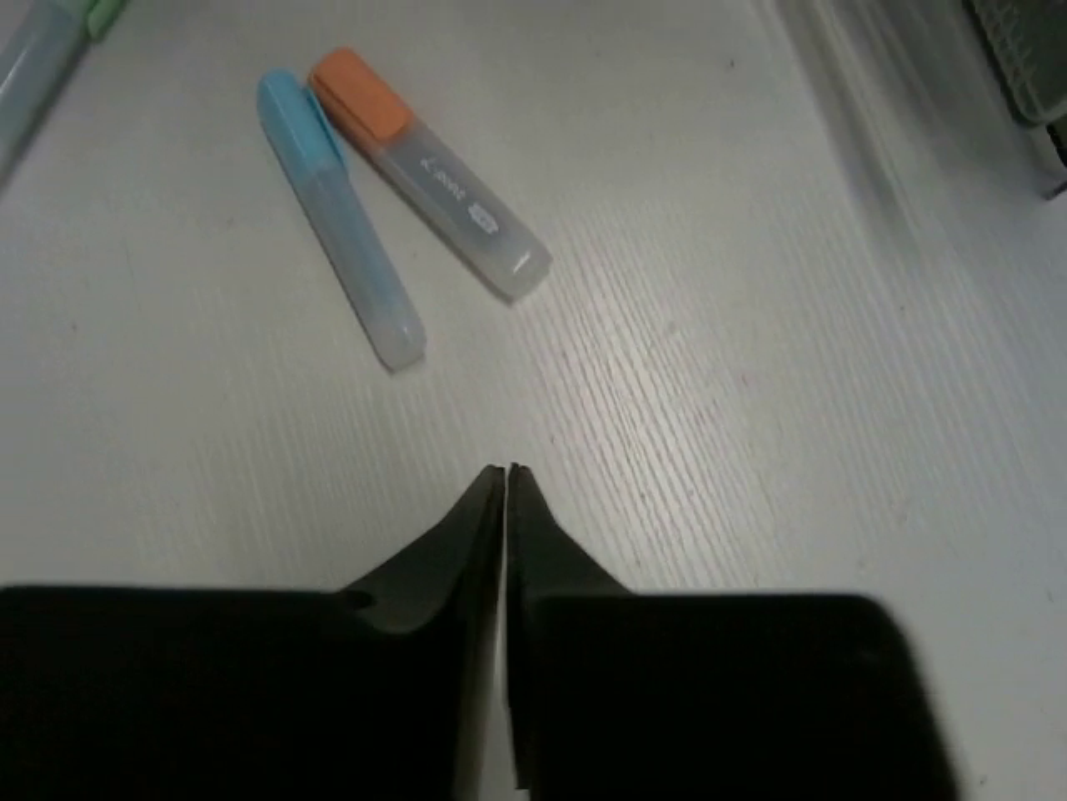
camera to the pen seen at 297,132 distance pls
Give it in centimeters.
Somewhere near 23.3 cm.
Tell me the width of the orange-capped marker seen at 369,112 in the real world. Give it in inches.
Close to 0.9 in.
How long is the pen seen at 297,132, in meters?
0.119 m or so.
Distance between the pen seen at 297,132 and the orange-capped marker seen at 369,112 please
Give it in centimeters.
Best guess: 2.7 cm.
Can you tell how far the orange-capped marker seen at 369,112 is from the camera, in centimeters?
It's about 23.8 cm away.
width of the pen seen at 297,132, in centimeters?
1.9 cm
